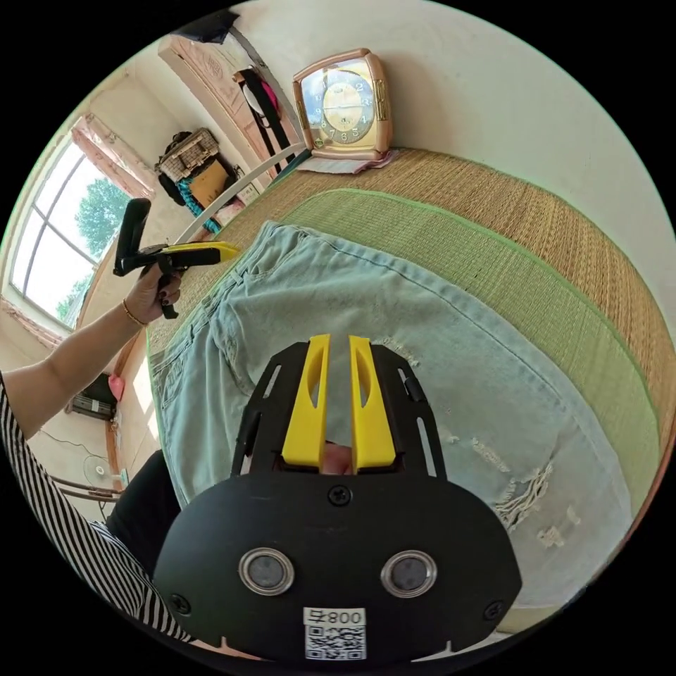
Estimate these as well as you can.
The actual distance between the green mat seen at (493, 254) and the jeans seen at (394, 317) is close to 16 cm.
The jeans seen at (394, 317) sits 20 cm from the camera.
Comparing the spot at (442, 344) and the spot at (312, 261), the smaller distance from the camera belongs to the spot at (442, 344).
As the crow flies, the spot at (312, 261) to the spot at (398, 448) is 26 cm.
For the spot at (460, 291) versus the spot at (398, 448), closer to the camera is the spot at (398, 448).
The distance between the lens and the green mat seen at (493, 254) is 19 cm.
The spot at (490, 234) sits 19 cm from the camera.
The spot at (331, 376) lies at a distance from the spot at (465, 230) of about 26 cm.
